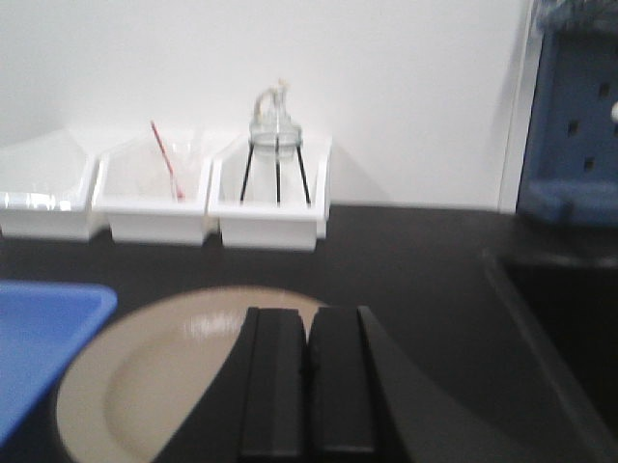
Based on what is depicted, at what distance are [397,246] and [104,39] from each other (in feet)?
1.891

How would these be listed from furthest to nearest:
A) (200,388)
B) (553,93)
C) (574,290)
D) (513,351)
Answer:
(553,93) → (574,290) → (513,351) → (200,388)

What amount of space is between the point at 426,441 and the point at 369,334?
3.6 centimetres

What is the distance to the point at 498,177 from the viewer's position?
2.664ft

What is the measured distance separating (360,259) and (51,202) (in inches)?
16.49

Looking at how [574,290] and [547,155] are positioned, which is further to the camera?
[547,155]

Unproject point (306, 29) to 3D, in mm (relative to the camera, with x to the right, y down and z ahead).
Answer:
(-4, -296, 760)

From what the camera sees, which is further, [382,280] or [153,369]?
[382,280]

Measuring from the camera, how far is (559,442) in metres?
0.342

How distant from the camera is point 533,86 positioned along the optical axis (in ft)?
2.463

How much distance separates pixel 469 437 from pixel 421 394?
0.012m

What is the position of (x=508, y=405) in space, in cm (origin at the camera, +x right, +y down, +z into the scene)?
(15.6, 14.9, 37.8)

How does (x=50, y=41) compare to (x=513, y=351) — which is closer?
(x=513, y=351)

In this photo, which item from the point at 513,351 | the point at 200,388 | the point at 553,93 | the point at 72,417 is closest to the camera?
the point at 72,417

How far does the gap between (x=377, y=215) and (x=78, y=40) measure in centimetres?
56.6

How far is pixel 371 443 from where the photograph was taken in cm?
7.5

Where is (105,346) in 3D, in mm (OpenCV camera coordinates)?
(-157, 101, 372)

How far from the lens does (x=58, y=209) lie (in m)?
0.651

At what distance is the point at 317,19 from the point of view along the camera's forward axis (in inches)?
29.67

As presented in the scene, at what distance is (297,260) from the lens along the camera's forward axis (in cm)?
62.0

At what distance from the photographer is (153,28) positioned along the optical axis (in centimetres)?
77.5

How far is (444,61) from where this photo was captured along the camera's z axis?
76.1cm
